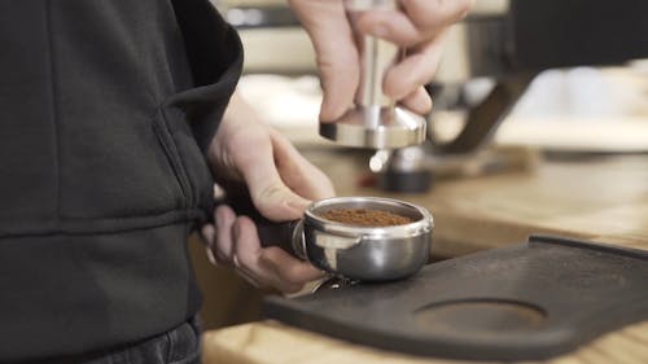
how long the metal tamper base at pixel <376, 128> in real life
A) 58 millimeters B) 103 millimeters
A)
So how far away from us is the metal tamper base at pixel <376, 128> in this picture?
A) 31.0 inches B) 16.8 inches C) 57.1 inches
A)
